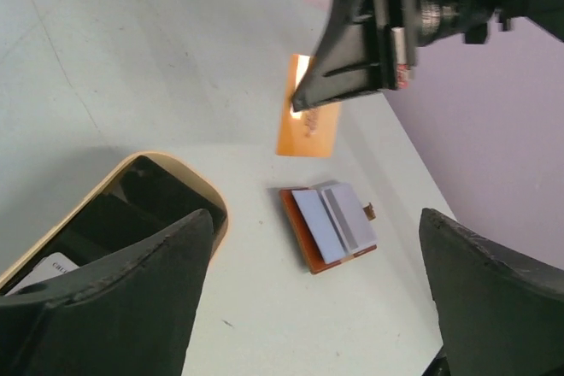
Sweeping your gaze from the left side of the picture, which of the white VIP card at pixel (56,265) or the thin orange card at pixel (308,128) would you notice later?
the thin orange card
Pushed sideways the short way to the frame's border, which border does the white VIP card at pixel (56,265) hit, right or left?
left
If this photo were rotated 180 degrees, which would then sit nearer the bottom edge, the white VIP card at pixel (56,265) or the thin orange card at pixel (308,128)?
the thin orange card
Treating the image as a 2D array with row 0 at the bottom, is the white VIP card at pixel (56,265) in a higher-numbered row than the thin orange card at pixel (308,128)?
no
